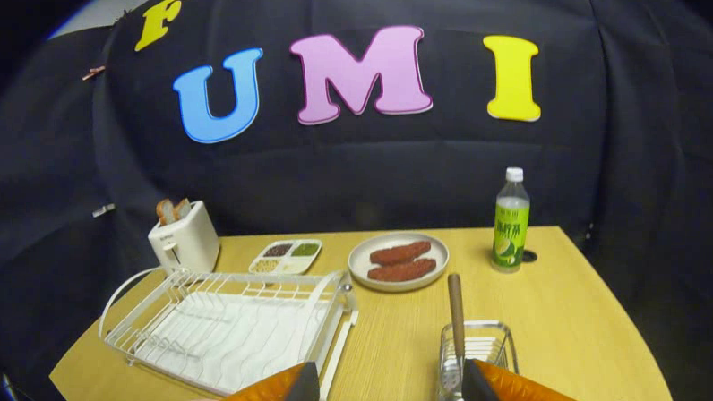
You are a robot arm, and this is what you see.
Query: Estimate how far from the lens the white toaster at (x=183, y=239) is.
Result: 0.570 m
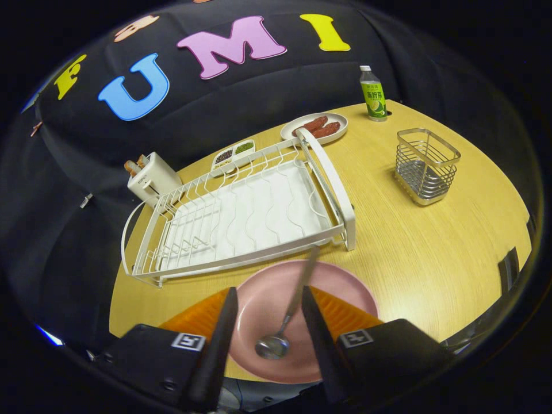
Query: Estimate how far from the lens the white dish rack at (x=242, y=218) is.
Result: 0.361 m
